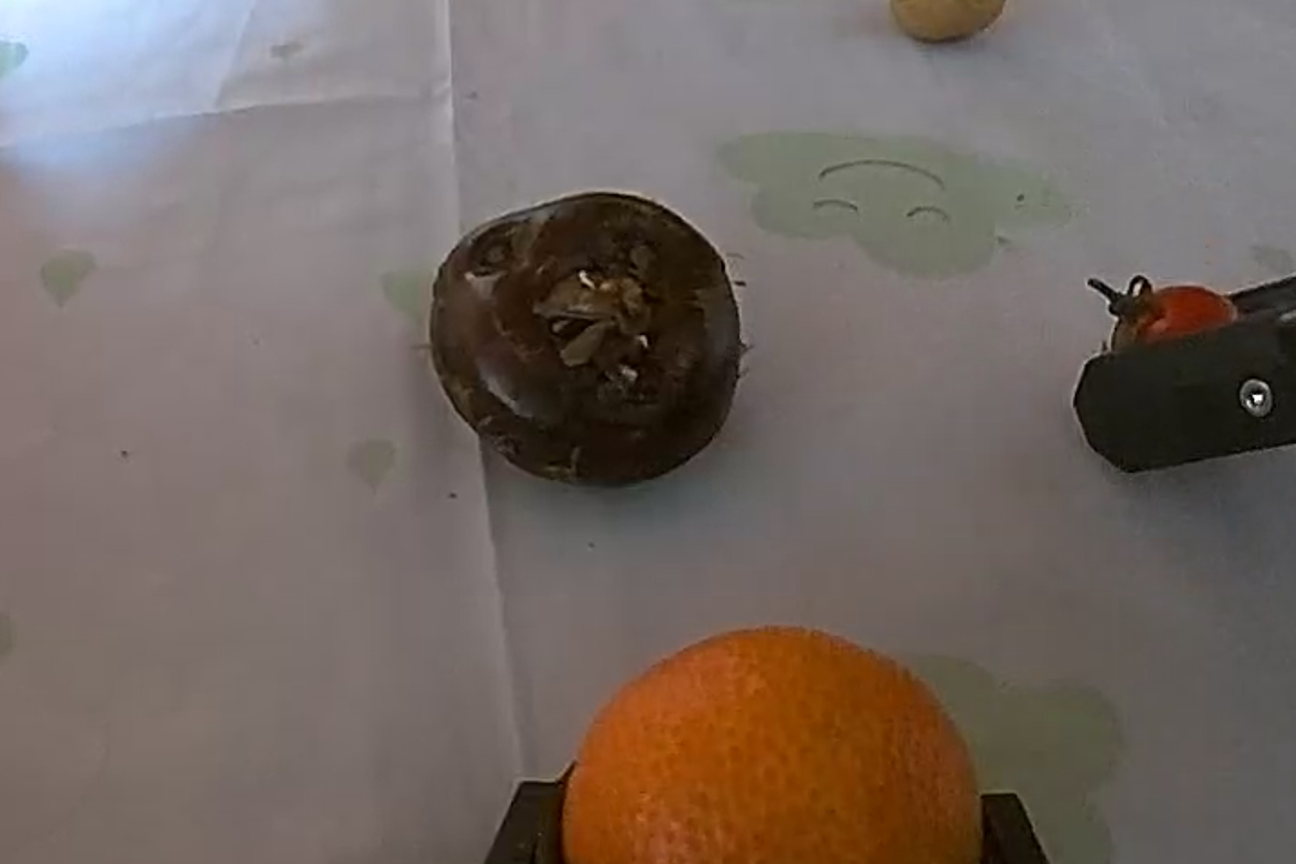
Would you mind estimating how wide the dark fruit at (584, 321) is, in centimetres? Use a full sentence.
To grasp the dark fruit at (584, 321), the gripper must open about 4.1 centimeters.
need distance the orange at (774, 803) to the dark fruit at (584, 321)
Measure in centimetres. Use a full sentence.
The distance separating the orange at (774, 803) and the dark fruit at (584, 321) is roughly 7.4 centimeters.
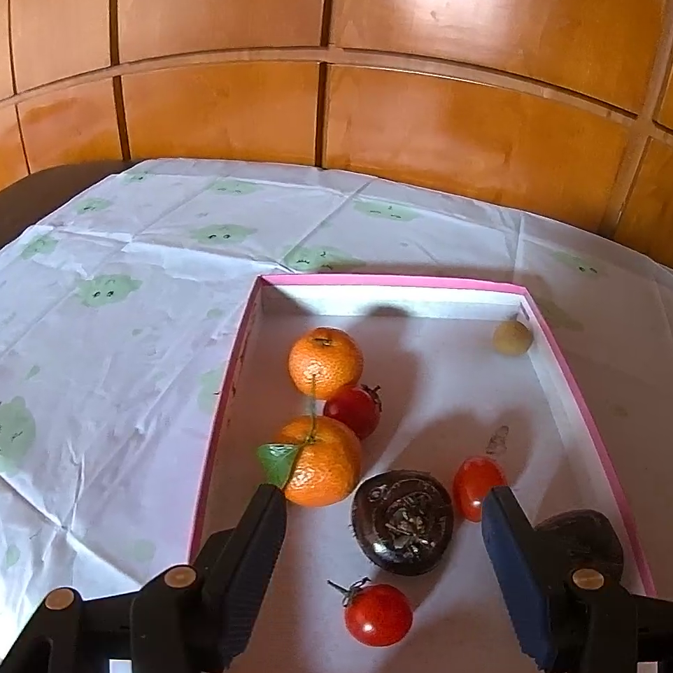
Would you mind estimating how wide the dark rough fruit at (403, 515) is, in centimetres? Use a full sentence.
To grasp the dark rough fruit at (403, 515), the gripper must open about 4.1 centimeters.
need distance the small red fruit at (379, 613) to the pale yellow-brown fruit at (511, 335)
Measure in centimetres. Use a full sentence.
The distance separating the small red fruit at (379, 613) and the pale yellow-brown fruit at (511, 335) is roughly 18.7 centimeters.
